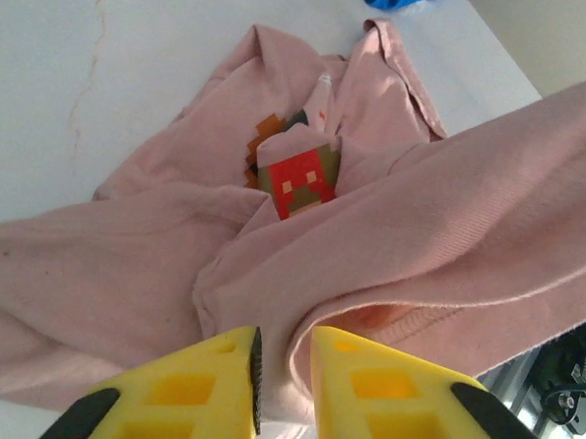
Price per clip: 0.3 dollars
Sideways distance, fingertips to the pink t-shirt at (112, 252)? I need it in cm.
left: 9.5 centimetres
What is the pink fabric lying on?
A white surface
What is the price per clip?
0.3 dollars
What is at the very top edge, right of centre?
Something blue, partly cut off
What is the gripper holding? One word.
Nothing
